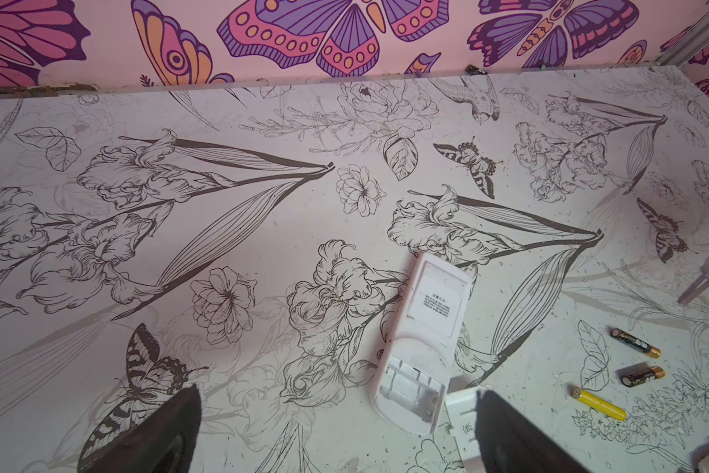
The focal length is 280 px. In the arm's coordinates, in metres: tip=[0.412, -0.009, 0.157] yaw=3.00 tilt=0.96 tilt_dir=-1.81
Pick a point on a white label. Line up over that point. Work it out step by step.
White label: at (436, 305)
Spot straight below the gripper: (307, 408)
Error right in the picture ≈ 0.114 m
Error up in the picture ≈ 0.078 m
Picture right, in the arm's axes = (cos(yaw), sin(yaw)) = (cos(3.00), sin(3.00)) = (-0.990, 0.141)
Picture up, in the arm's axes = (-sin(yaw), cos(yaw)) = (-0.141, -0.990)
Move = error right × picture right + error up × picture up = 0.114 × (-0.990, 0.141) + 0.078 × (-0.141, -0.990) = (-0.124, -0.061) m
Target = tip + move = (0.412, -0.009) + (-0.124, -0.061) = (0.288, -0.070) m
Length of the move = √((-0.124)² + (-0.061)²) = 0.138 m
Lined up to begin with (within 0.02 m)? 0.138 ≥ 0.02, so no
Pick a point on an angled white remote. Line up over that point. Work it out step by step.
Angled white remote: at (422, 344)
Spot straight below the gripper: (307, 408)
Error right in the picture ≈ 0.095 m
Error up in the picture ≈ 0.045 m
Picture right, in the arm's axes = (cos(yaw), sin(yaw)) = (cos(3.00), sin(3.00)) = (-0.990, 0.141)
Picture up, in the arm's axes = (-sin(yaw), cos(yaw)) = (-0.141, -0.990)
Move = error right × picture right + error up × picture up = 0.095 × (-0.990, 0.141) + 0.045 × (-0.141, -0.990) = (-0.100, -0.031) m
Target = tip + move = (0.412, -0.009) + (-0.100, -0.031) = (0.312, -0.040) m
Length of the move = √((-0.100)² + (-0.031)²) = 0.105 m
Lined up to begin with (within 0.02 m)? 0.105 ≥ 0.02, so no
